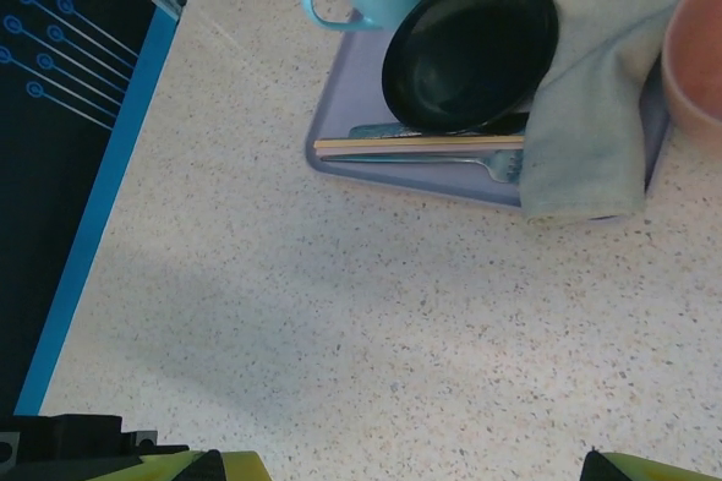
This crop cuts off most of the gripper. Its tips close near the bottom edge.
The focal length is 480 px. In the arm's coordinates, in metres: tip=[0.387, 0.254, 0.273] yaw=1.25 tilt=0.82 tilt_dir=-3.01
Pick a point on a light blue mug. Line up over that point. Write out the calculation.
Light blue mug: pixel (382, 18)
Where the gripper would land: (566, 437)
Error right in the picture ≈ -0.118 m
Error up in the picture ≈ 0.365 m
Picture right, in the arm's axes = (cos(yaw), sin(yaw)) = (cos(1.25), sin(1.25)) = (0.315, 0.949)
Picture up, in the arm's axes = (-sin(yaw), cos(yaw)) = (-0.949, 0.315)
Move = error right × picture right + error up × picture up = -0.118 × (0.315, 0.949) + 0.365 × (-0.949, 0.315) = (-0.384, 0.003) m
Target = tip + move = (0.387, 0.254) + (-0.384, 0.003) = (0.003, 0.257) m
Length of the move = √((-0.384)² + 0.003²) = 0.384 m
Already lined up (within 0.02 m)? 0.384 ≥ 0.02, so no
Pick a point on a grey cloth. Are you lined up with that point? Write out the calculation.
Grey cloth: pixel (583, 168)
Where the gripper would land: (566, 437)
Error right in the picture ≈ 0.032 m
Error up in the picture ≈ 0.169 m
Picture right, in the arm's axes = (cos(yaw), sin(yaw)) = (cos(1.25), sin(1.25)) = (0.315, 0.949)
Picture up, in the arm's axes = (-sin(yaw), cos(yaw)) = (-0.949, 0.315)
Move = error right × picture right + error up × picture up = 0.032 × (0.315, 0.949) + 0.169 × (-0.949, 0.315) = (-0.150, 0.084) m
Target = tip + move = (0.387, 0.254) + (-0.150, 0.084) = (0.237, 0.338) m
Length of the move = √((-0.150)² + 0.084²) = 0.172 m
Lined up (within 0.02 m)? 0.172 ≥ 0.02, so no
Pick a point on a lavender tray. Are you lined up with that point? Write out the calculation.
Lavender tray: pixel (351, 98)
Where the gripper would land: (566, 437)
Error right in the picture ≈ -0.163 m
Error up in the picture ≈ 0.312 m
Picture right, in the arm's axes = (cos(yaw), sin(yaw)) = (cos(1.25), sin(1.25)) = (0.315, 0.949)
Picture up, in the arm's axes = (-sin(yaw), cos(yaw)) = (-0.949, 0.315)
Move = error right × picture right + error up × picture up = -0.163 × (0.315, 0.949) + 0.312 × (-0.949, 0.315) = (-0.347, -0.056) m
Target = tip + move = (0.387, 0.254) + (-0.347, -0.056) = (0.040, 0.198) m
Length of the move = √((-0.347)² + (-0.056)²) = 0.351 m
Lined up (within 0.02 m)? 0.351 ≥ 0.02, so no
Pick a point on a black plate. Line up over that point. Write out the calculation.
Black plate: pixel (466, 60)
Where the gripper would land: (566, 437)
Error right in the picture ≈ -0.046 m
Error up in the picture ≈ 0.304 m
Picture right, in the arm's axes = (cos(yaw), sin(yaw)) = (cos(1.25), sin(1.25)) = (0.315, 0.949)
Picture up, in the arm's axes = (-sin(yaw), cos(yaw)) = (-0.949, 0.315)
Move = error right × picture right + error up × picture up = -0.046 × (0.315, 0.949) + 0.304 × (-0.949, 0.315) = (-0.303, 0.052) m
Target = tip + move = (0.387, 0.254) + (-0.303, 0.052) = (0.084, 0.306) m
Length of the move = √((-0.303)² + 0.052²) = 0.307 m
Already lined up (within 0.02 m)? 0.307 ≥ 0.02, so no
